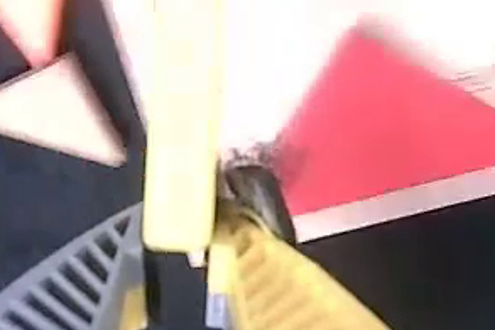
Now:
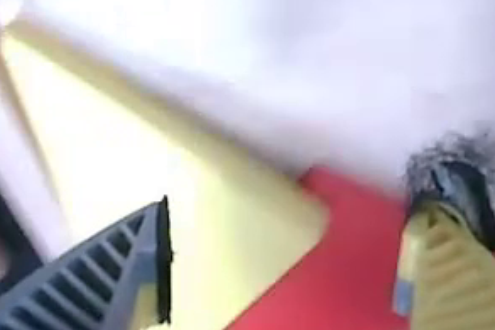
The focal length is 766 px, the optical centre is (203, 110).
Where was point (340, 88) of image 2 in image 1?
out of view
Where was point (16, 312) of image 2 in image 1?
on the gripper
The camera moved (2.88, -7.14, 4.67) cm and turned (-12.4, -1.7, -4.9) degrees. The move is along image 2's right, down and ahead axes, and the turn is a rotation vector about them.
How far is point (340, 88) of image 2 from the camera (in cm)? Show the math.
Same point in image 1: out of view, so can't triangulate
Depth by eye ≈ 13.5 cm
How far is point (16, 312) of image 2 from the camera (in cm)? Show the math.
Same point in image 1: it moves with the camera, so can't triangulate
Depth by eye ≈ 9.8 cm
